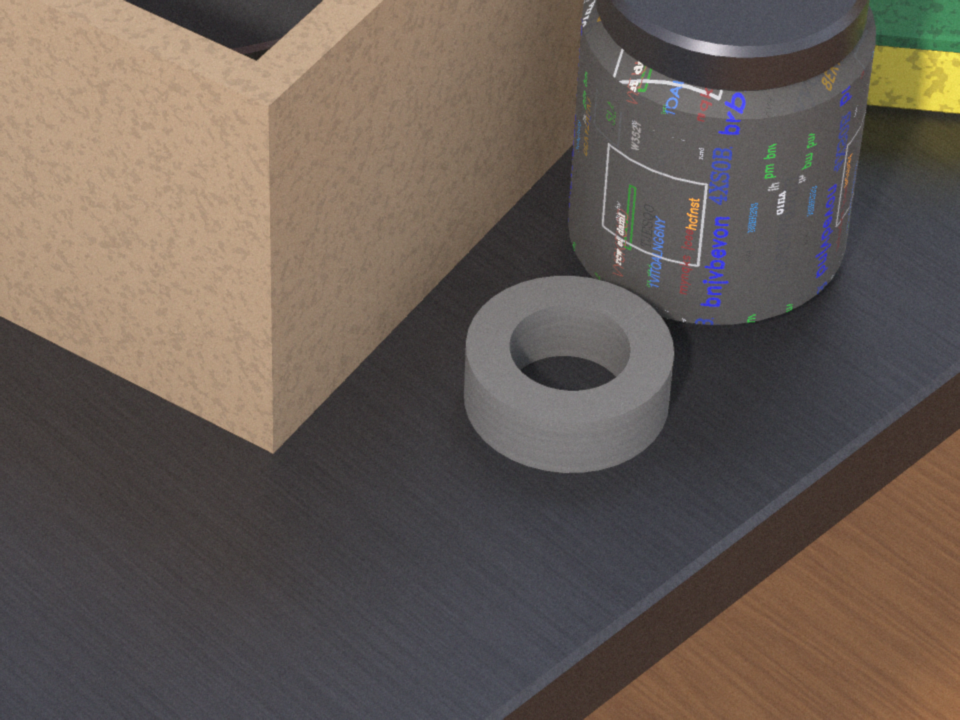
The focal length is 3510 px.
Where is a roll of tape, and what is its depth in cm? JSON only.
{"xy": [562, 415], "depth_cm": 90.6}
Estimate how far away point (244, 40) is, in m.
1.027
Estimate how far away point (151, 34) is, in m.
0.852
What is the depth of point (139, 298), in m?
0.912
